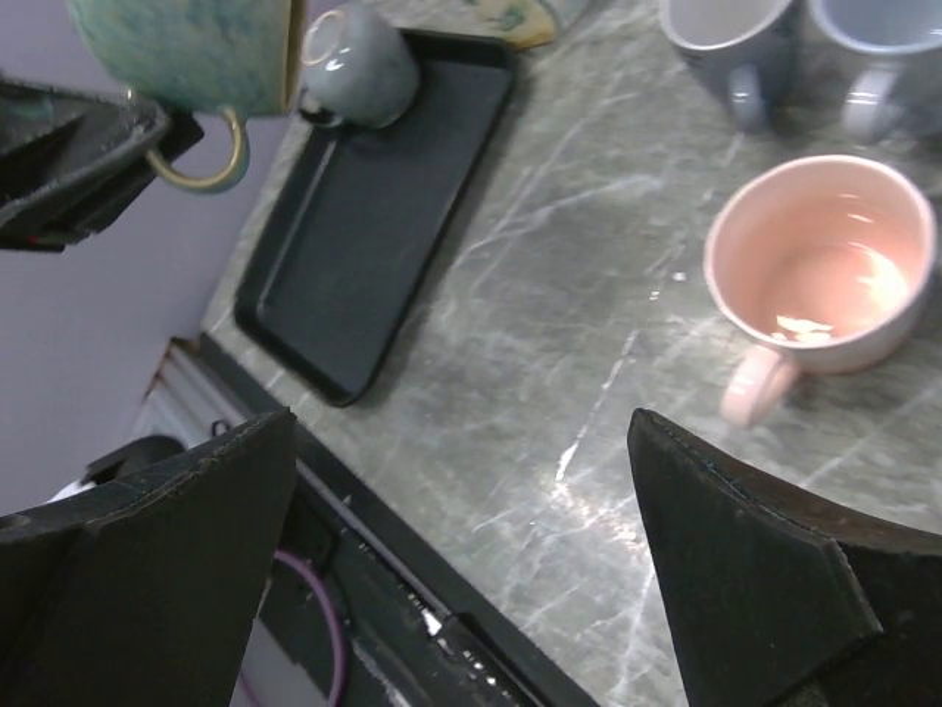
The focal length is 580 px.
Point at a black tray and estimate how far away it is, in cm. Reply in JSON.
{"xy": [377, 206], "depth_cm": 55.5}
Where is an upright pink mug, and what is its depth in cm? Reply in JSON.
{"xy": [819, 262], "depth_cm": 32.4}
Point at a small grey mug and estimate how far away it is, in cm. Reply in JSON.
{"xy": [361, 67], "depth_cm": 50.2}
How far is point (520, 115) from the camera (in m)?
0.477
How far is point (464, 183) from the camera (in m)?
0.479
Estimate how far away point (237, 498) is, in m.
0.114
